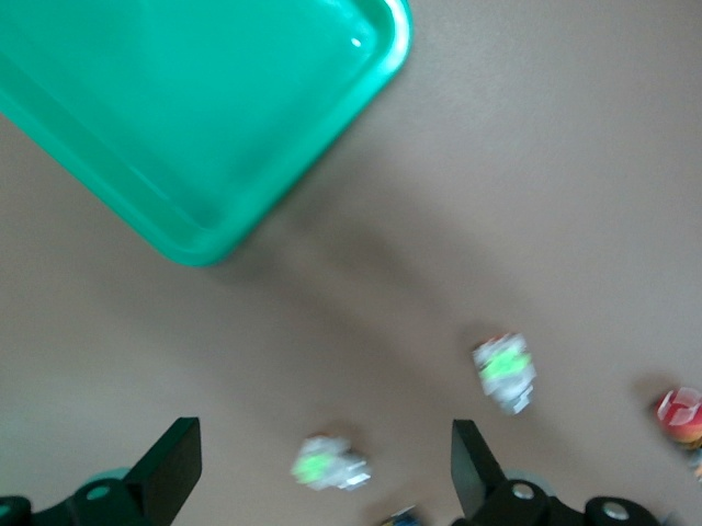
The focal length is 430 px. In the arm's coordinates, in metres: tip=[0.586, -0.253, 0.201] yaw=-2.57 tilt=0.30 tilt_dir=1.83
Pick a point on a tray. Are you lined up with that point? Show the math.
Tray: pixel (189, 110)
Where the gripper would land: (365, 248)
Offset right in the picture ≈ -0.139 m
Offset up in the picture ≈ 0.113 m
Picture right, in the arm's axes = (cos(yaw), sin(yaw)) = (cos(-2.57), sin(-2.57)) = (-0.841, -0.541)
Picture up, in the arm's axes = (-sin(yaw), cos(yaw)) = (0.541, -0.841)
Move = offset right × picture right + offset up × picture up = -0.139 × (-0.841, -0.541) + 0.113 × (0.541, -0.841) = (0.178, -0.020) m
Target = tip + move = (0.586, -0.253) + (0.178, -0.020) = (0.764, -0.273) m
Length of the move = √(0.178² + (-0.020)²) = 0.179 m
Lined up (within 0.02 m)? 0.179 ≥ 0.02, so no
